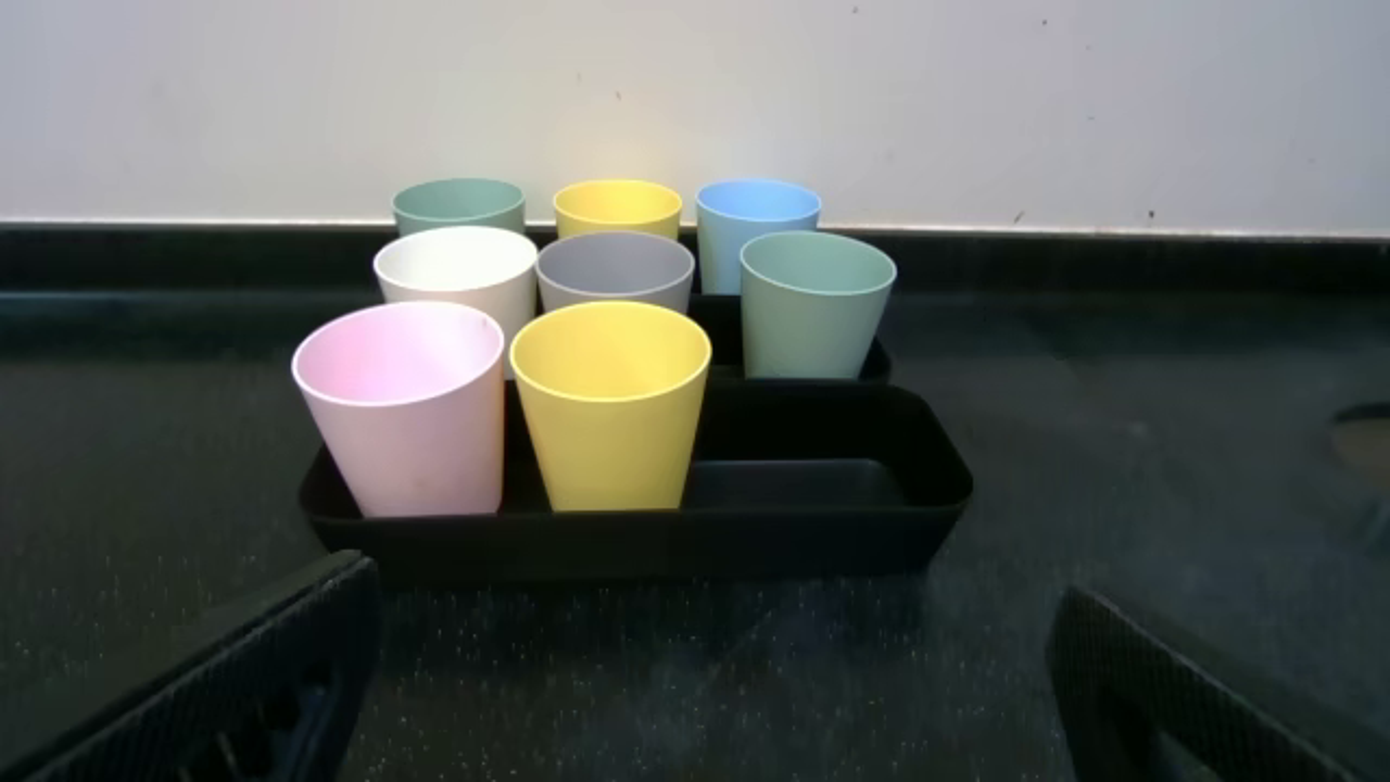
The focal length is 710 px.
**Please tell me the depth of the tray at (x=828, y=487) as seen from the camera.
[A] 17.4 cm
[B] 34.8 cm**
[B]

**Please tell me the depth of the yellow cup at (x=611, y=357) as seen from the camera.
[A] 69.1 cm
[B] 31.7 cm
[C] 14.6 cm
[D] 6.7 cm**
[B]

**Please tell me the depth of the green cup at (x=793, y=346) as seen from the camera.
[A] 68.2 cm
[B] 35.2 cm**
[B]

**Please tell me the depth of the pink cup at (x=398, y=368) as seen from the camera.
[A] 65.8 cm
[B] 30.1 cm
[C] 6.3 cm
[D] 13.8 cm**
[B]

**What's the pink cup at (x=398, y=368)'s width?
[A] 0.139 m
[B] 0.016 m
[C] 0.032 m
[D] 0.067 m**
[D]

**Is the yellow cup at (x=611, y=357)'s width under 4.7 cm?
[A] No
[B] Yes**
[A]

